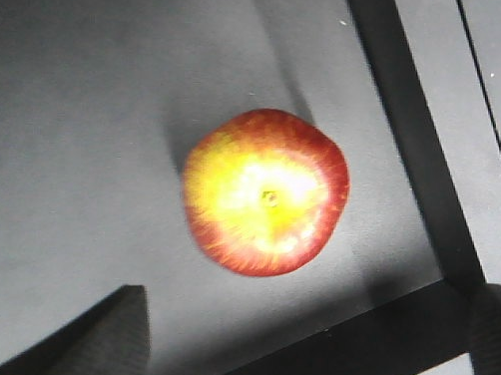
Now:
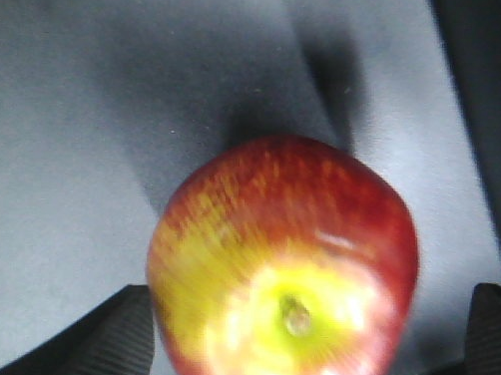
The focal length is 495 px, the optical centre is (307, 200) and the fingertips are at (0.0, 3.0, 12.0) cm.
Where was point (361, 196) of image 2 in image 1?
[309, 133]
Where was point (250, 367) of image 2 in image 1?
[243, 227]
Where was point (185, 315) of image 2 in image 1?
[206, 197]
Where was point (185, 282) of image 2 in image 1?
[207, 175]
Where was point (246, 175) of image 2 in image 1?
[243, 120]
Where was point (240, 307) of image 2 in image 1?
[239, 188]
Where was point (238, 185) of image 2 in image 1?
[239, 124]
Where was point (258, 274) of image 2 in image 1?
[250, 167]
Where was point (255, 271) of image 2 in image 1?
[248, 166]
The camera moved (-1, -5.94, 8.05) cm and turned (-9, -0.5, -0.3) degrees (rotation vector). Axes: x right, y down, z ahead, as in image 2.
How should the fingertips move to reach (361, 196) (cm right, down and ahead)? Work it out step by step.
In image 1: (309, 133)
Lens distortion: small
With the camera's turn undone = (309, 133) rotated by (9, 0.5, 0.3) degrees = (314, 51)
Disparity in y = 51 - 196 = -145 px
Pixels from centre = 51 - 200 = -149 px
Depth = (focal length × move down - pixels from centre × move ahead) / disparity = (495 × (-5.94) - (-149) × 8.05) / (-145) = (-2940.3 - (-1199.45)) / (-145) = -1740.85 / (-145) = 12.0 cm
Right of the camera = (x - centre x) × depth / focal length = (361 - 307) × 12.0 / 495 = 1.3 cm
Down from the camera = (y - centre y) × depth / focal length = (196 - 200) × 12.0 / 495 = -0.1 cm
Offset = (right, down, depth) - fingertips = (1.3, -0.1, 12.0) - (0.0, 3.0, 12.0) = (1.3, -3.1, 0.0) cm
Would closing now pinch that exact spot? no
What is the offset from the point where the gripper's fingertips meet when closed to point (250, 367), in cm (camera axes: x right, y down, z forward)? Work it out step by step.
In image 1: (243, 227)
Lens distortion: small
With the camera's turn undone = (243, 227) rotated by (9, 0.5, 0.3) degrees = (247, 149)
Disparity in y = 149 - 367 = -218 px
Pixels from centre = 149 - 200 = -51 px
Depth = (focal length × move down - pixels from centre × move ahead) / disparity = (495 × (-5.94) - (-51) × 8.05) / (-218) = (-2940.3 - (-410.55)) / (-218) = -2529.75 / (-218) = 11.6 cm
Right of the camera = (x - centre x) × depth / focal length = (250 - 307) × 11.6 / 495 = -1.3 cm
Down from the camera = (y - centre y) × depth / focal length = (367 - 200) × 11.6 / 495 = 3.9 cm
Offset = (right, down, depth) - fingertips = (-1.3, 3.9, 11.6) - (0.0, 3.0, 12.0) = (-1.3, 0.9, -0.4) cm
Would closing now pinch that exact spot? yes
